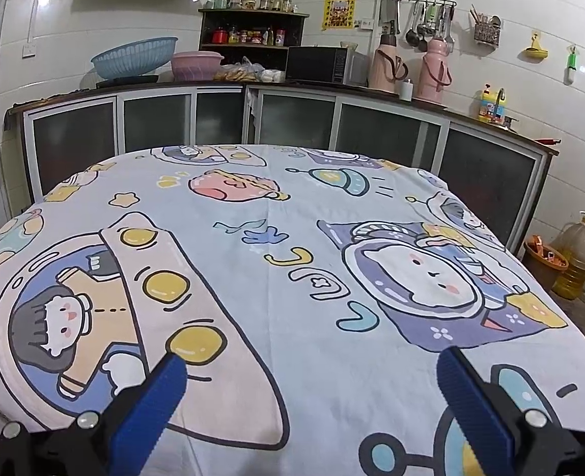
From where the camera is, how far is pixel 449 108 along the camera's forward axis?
165.5 cm

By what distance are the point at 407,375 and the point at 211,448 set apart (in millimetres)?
144

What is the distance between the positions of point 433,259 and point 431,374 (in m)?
0.208

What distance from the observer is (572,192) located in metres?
1.298

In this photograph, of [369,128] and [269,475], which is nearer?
[269,475]

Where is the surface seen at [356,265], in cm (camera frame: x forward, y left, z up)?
(34.2, -7.1, -3.0)

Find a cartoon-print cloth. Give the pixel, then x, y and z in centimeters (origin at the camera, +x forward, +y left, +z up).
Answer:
(290, 275), at (30.7, 0.2, -3.7)

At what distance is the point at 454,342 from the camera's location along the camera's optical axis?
0.775 feet

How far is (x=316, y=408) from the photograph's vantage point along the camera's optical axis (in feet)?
0.565

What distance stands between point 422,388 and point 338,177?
50.4cm

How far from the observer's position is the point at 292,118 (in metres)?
1.775

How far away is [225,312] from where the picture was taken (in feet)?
0.821

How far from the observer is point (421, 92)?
155.9cm

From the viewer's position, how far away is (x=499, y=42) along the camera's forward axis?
1296 millimetres

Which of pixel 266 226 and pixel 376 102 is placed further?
pixel 376 102

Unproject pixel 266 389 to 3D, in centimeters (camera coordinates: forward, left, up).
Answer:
(18.2, 1.8, -9.6)

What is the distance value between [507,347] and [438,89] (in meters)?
1.717

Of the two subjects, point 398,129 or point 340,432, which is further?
point 398,129
